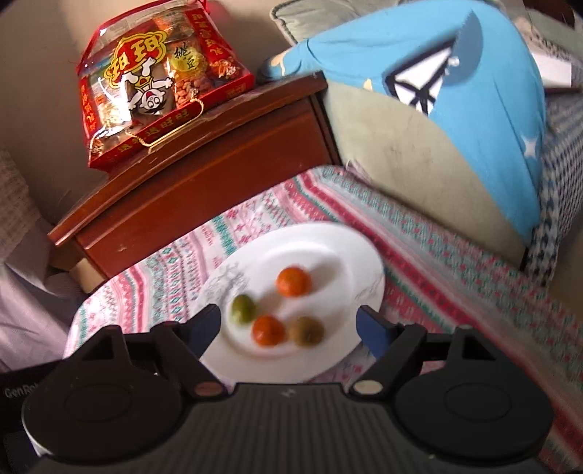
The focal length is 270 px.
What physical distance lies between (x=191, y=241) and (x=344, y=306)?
0.27 m

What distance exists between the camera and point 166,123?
0.48m

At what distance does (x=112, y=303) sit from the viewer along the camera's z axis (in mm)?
378

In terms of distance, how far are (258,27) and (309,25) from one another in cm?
19.8

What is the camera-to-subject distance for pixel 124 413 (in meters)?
0.04

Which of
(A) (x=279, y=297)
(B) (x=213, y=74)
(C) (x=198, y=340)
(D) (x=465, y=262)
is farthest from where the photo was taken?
(B) (x=213, y=74)

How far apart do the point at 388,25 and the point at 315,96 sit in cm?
20.7

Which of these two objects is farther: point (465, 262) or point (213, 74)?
point (213, 74)

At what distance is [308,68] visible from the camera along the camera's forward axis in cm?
37.0

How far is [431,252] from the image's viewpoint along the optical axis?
0.23 m

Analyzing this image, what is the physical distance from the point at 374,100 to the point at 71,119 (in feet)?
2.60

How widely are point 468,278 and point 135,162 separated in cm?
41.3

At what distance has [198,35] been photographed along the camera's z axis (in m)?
0.41

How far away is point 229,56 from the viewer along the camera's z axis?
440mm

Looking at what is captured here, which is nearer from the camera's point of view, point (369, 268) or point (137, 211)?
point (369, 268)

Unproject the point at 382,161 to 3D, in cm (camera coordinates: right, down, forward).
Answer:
(12.6, -11.3, 33.9)

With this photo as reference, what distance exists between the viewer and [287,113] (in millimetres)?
371

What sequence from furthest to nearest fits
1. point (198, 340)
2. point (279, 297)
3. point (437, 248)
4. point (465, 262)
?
point (279, 297) > point (437, 248) > point (465, 262) > point (198, 340)

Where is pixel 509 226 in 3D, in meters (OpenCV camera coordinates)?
(0.208, -0.018, 0.193)

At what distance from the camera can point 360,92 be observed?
29.2 centimetres

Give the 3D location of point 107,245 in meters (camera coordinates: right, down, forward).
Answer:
(-0.287, 0.001, 0.360)

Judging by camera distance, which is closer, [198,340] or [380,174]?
[198,340]

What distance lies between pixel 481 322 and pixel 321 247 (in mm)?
185
